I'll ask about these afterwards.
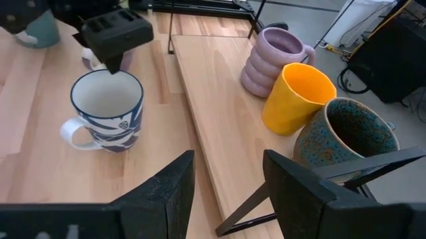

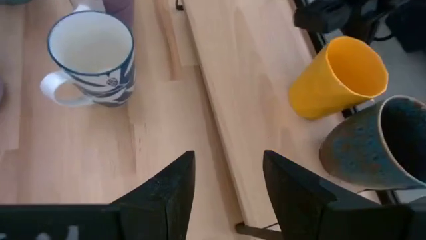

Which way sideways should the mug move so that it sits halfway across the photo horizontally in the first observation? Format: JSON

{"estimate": "right"}

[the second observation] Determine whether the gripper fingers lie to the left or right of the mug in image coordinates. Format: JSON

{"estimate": "left"}

